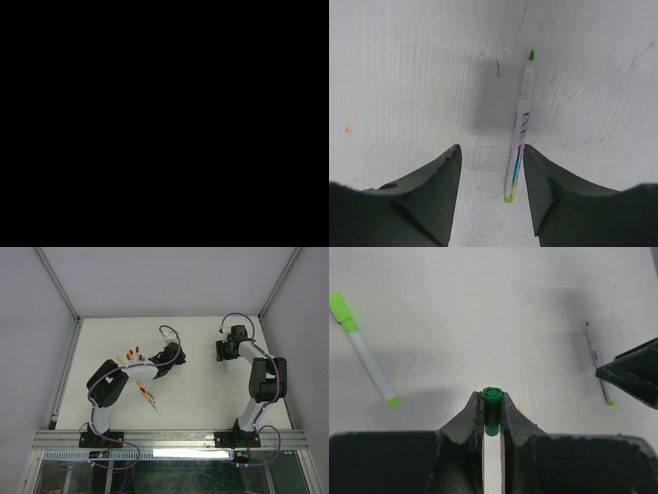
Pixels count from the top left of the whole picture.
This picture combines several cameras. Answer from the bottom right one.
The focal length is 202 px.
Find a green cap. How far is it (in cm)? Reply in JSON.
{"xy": [492, 414], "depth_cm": 13.0}
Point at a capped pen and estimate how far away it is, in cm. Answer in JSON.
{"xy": [367, 357], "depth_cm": 18.1}
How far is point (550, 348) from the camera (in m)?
0.279
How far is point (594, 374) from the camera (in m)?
0.310
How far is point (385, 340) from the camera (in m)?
0.191
